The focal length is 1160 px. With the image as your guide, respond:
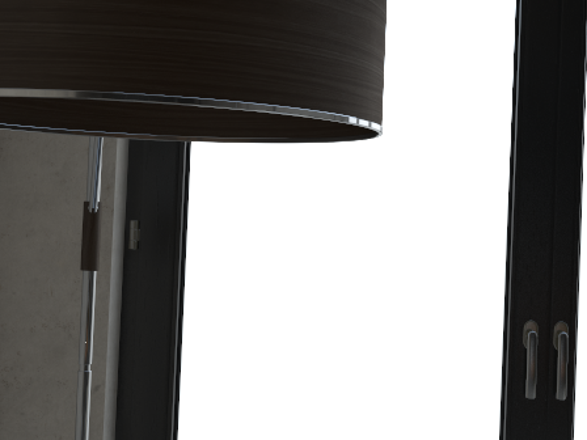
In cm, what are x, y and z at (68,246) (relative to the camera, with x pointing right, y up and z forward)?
(-57, -7, 302)

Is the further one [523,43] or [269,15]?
[523,43]

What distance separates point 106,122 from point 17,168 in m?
1.51

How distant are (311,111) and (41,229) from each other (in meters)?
2.01

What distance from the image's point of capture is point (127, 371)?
10.3ft

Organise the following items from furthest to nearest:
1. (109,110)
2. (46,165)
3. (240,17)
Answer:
(46,165), (109,110), (240,17)

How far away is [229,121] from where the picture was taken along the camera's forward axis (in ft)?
5.19

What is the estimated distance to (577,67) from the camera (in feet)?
10.1

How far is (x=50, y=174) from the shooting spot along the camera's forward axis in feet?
9.91

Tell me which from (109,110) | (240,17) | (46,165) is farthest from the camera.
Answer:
(46,165)

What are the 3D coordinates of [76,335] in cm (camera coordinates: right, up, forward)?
(-55, -29, 301)

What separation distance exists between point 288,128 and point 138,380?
1738 millimetres

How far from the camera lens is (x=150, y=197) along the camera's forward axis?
3.14 metres

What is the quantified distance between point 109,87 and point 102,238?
2.00 metres

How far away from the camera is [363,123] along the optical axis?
3.93 feet

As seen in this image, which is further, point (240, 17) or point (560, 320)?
point (560, 320)

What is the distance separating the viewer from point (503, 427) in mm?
3093

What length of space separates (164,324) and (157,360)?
0.32 feet

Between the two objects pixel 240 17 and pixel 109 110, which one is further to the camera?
pixel 109 110

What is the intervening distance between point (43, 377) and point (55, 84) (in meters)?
2.08

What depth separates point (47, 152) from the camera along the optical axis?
119 inches

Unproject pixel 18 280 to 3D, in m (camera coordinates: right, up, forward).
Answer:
(-0.70, -0.15, 3.02)

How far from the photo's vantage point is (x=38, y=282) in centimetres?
302
